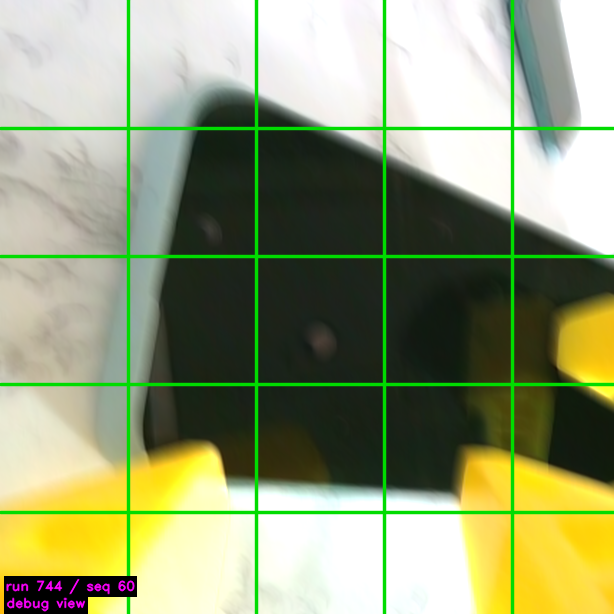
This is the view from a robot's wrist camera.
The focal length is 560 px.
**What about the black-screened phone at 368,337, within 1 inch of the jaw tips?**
No.

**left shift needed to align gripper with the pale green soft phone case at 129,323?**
Yes.

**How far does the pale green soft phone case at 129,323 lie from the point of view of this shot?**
About 3.6 inches.

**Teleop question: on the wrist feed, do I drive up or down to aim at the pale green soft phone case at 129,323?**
Looks like up.

